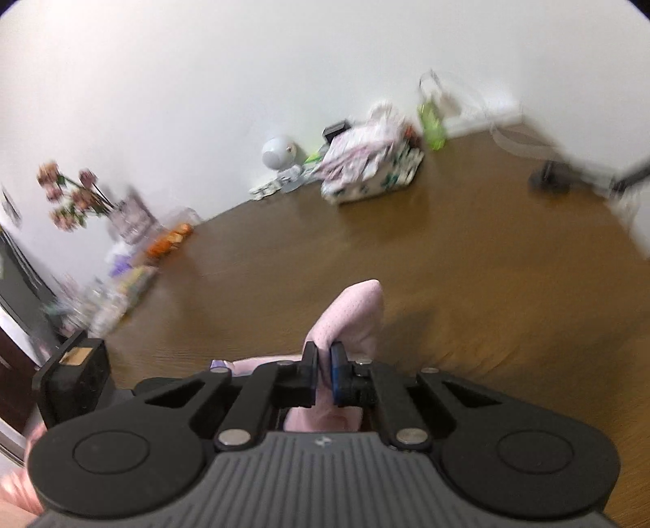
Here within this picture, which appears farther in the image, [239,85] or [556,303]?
[239,85]

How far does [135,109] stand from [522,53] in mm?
1063

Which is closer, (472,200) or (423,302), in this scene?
(423,302)

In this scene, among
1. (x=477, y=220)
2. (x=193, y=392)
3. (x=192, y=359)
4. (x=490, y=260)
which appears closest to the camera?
(x=193, y=392)

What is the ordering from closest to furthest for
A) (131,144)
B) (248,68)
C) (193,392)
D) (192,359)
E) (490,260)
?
(193,392) < (490,260) < (192,359) < (248,68) < (131,144)

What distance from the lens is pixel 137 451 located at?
0.043 metres

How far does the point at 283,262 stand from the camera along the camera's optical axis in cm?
47.1

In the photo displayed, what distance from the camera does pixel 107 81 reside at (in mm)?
644

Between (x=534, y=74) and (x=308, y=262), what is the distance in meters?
0.612

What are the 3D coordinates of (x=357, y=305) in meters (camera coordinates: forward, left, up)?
(0.154, -0.016, -0.015)

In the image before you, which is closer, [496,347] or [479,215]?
[496,347]

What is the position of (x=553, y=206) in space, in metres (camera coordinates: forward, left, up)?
(0.273, -0.265, 0.082)

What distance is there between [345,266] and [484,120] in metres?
0.436

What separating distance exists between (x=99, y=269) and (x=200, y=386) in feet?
6.271

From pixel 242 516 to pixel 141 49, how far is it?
1012 millimetres

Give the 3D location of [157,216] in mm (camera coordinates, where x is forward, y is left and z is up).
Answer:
(1022, 646, 229)

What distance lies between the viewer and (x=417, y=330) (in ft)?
0.849

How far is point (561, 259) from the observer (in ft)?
0.735

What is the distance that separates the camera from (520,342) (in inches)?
7.76

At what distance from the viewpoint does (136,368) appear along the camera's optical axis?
1.511 feet

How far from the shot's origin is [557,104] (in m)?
0.430

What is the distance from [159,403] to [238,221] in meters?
0.725

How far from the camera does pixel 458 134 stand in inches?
20.73
